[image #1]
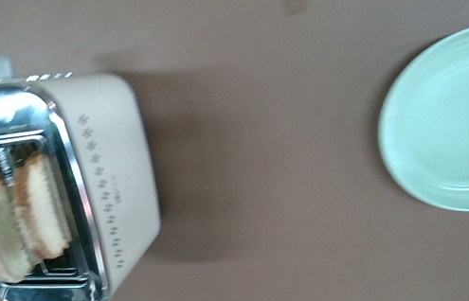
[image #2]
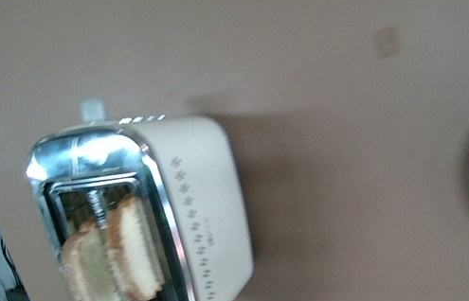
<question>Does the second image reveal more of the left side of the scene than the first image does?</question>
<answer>yes</answer>
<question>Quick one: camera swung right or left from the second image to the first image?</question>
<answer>right</answer>
